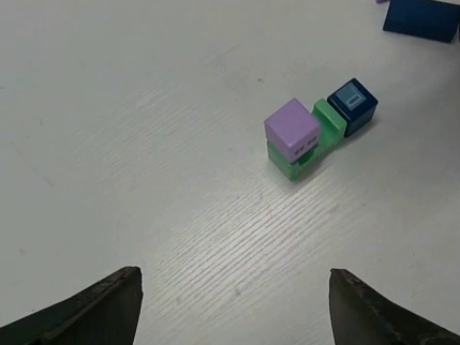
Suppose a tracker confused the two and placed the blue block near (414, 16) at the purple cube near (293, 129)'s location. In the image, is its error toward the right or left?
Answer:
Left
If a banner gradually covered the image from the bottom up, which of the purple cube near (293, 129) or the blue block near (414, 16) would be hidden first?
Answer:
The purple cube
If the arm on the image's left takes whichever of the two is further left, which does it take, the blue block near (414, 16) or the purple cube near (293, 129)?
Answer:
The purple cube
The green block near (334, 126) never gets reached by a sideways scan starting at the image centre if the scan goes which way, right or left?
Answer:
Left
